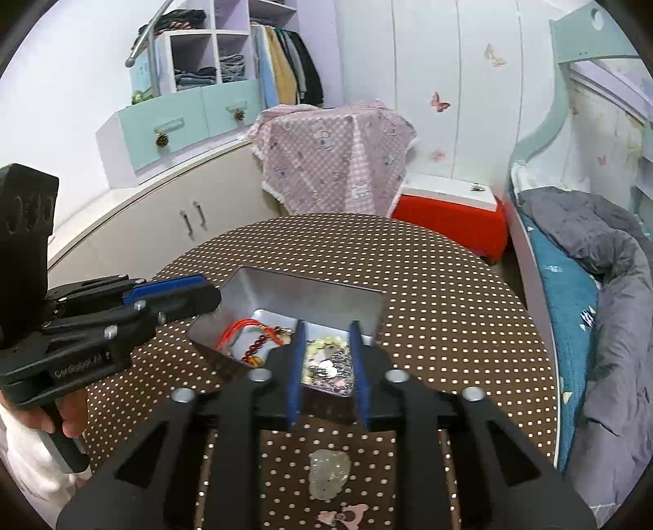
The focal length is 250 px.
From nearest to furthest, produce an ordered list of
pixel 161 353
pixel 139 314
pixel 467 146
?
pixel 139 314
pixel 161 353
pixel 467 146

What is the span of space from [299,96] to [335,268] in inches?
50.65

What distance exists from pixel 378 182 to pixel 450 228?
0.538m

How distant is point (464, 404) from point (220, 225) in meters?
1.032

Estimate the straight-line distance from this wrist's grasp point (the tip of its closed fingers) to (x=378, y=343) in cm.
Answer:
12.5

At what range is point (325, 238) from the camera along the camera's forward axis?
38.9 cm

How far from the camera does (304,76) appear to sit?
114.4 cm

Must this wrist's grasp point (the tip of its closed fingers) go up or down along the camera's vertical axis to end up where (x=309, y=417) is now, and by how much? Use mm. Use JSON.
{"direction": "down", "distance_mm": 90}

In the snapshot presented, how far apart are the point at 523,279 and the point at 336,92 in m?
1.464

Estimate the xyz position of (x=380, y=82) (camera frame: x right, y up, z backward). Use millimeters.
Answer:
(339, 1132, -1224)

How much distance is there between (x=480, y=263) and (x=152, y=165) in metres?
0.994

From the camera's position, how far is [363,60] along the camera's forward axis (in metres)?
1.167

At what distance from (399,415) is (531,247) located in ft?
3.724

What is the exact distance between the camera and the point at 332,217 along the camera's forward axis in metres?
0.442

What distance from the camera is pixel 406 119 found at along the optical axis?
132.2cm

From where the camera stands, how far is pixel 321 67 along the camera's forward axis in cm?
121.5

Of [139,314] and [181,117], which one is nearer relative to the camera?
[139,314]

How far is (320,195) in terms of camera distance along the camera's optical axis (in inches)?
41.91

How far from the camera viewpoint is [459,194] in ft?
4.015

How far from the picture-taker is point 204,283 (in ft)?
0.500

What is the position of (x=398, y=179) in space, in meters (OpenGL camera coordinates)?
(0.402, 0.473, -1.293)

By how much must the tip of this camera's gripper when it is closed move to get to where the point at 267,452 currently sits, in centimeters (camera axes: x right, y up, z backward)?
(-4.8, -11.4, -2.9)

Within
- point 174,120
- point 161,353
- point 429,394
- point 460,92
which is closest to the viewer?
point 429,394

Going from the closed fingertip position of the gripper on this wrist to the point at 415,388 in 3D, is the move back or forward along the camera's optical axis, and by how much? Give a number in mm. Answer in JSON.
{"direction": "back", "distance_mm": 58}

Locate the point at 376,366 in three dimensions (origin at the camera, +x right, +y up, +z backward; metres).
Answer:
(0.019, -0.037, -0.088)

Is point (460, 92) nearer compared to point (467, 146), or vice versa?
point (460, 92)

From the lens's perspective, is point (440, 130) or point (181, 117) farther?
point (440, 130)
